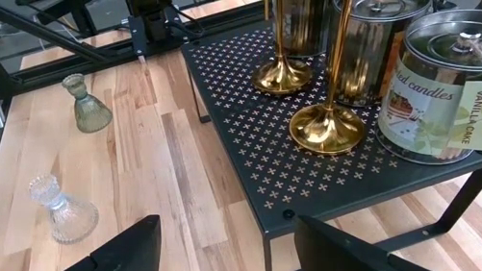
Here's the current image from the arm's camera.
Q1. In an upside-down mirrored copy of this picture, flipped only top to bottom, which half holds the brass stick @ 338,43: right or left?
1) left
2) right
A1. 2)

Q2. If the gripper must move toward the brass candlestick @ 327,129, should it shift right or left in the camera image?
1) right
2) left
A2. 1)

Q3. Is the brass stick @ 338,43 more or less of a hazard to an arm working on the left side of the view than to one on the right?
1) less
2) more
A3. 1)

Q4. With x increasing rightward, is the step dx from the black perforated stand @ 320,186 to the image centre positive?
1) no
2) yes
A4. 1)

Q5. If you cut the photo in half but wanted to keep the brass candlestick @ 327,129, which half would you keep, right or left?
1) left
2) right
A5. 2)

